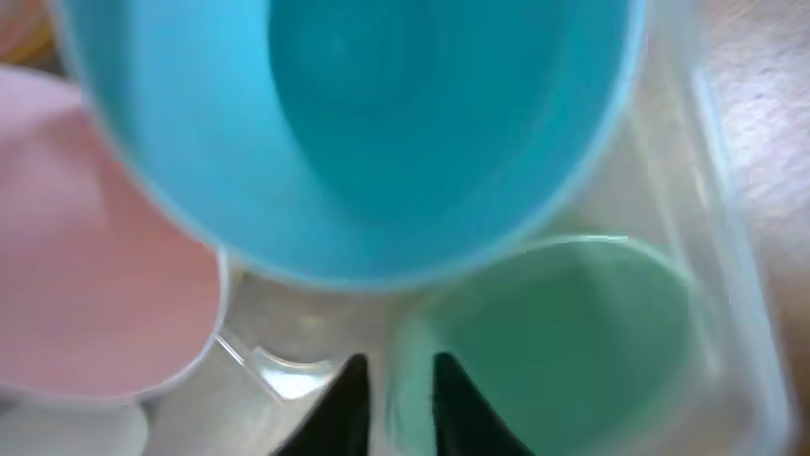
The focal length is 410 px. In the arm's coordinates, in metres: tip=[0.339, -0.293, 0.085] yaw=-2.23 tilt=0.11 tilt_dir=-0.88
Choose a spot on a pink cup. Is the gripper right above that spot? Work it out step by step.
Pink cup: at (87, 279)
Spot straight below the gripper: (400, 233)
Gap right in the image ≈ -0.075 m
Gap up in the image ≈ 0.019 m, ignoring height (the point only appears below the landing spot because of the viewpoint)
Image right, in the arm's axes = (cos(yaw), sin(yaw)) = (cos(-2.23), sin(-2.23)) = (-0.612, -0.790)
Image up, in the arm's axes = (-sin(yaw), cos(yaw)) = (0.790, -0.612)
Move = gap right × image right + gap up × image up = -0.075 × (-0.612, -0.790) + 0.019 × (0.790, -0.612) = (0.061, 0.048) m
Target = tip + move = (0.339, -0.293) + (0.061, 0.048) = (0.400, -0.245) m
Distance to move = √(0.061² + 0.048²) = 0.078 m
Lined up (within 0.02 m)? 0.078 ≥ 0.02, so no
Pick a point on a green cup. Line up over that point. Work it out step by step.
Green cup: at (571, 342)
Spot straight below the gripper: (400, 233)
Gap right in the image ≈ 0.081 m
Gap up in the image ≈ -0.051 m
Image right, in the arm's axes = (cos(yaw), sin(yaw)) = (cos(-2.23), sin(-2.23)) = (-0.612, -0.790)
Image up, in the arm's axes = (-sin(yaw), cos(yaw)) = (0.790, -0.612)
Move = gap right × image right + gap up × image up = 0.081 × (-0.612, -0.790) + (-0.051) × (0.790, -0.612) = (-0.090, -0.033) m
Target = tip + move = (0.339, -0.293) + (-0.090, -0.033) = (0.249, -0.326) m
Distance to move = √((-0.090)² + (-0.033)²) = 0.096 m
Lined up before moving (within 0.02 m)? 0.096 ≥ 0.02, so no
